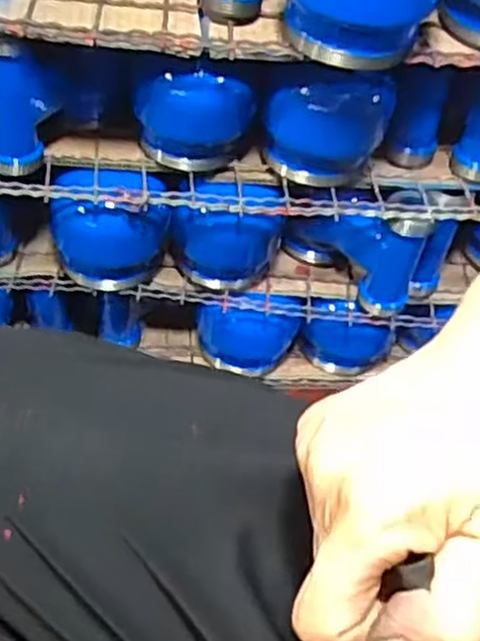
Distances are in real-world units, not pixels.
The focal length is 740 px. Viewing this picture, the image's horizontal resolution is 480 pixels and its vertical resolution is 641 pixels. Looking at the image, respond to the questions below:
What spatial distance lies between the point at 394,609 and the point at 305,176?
0.387 metres

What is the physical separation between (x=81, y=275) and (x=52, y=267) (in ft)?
0.133

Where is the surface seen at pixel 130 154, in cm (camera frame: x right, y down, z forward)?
(-8.5, -12.9, 56.5)

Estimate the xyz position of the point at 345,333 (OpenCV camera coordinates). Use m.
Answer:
(0.095, 0.011, 0.685)

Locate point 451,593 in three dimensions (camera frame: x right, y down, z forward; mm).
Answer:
(60, 77, 223)

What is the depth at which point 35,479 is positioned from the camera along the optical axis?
304 mm

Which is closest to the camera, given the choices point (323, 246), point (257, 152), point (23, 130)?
point (23, 130)

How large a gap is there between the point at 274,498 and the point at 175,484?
0.041 metres

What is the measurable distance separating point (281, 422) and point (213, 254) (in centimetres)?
26.8

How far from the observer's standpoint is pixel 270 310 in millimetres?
642

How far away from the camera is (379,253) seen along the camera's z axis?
0.615 metres

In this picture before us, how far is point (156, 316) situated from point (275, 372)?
0.131m

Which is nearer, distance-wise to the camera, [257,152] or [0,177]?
[0,177]

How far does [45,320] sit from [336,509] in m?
0.521

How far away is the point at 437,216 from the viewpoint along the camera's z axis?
573 mm

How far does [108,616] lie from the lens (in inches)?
12.48

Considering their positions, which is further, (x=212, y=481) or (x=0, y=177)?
(x=0, y=177)

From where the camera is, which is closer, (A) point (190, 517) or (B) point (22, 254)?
(A) point (190, 517)

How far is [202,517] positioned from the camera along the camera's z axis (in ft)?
1.024

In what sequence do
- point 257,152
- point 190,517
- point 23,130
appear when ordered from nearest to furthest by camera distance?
point 190,517 → point 23,130 → point 257,152

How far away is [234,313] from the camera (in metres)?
0.653

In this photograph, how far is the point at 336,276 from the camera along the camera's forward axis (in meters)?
0.677

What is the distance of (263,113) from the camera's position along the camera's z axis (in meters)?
0.539
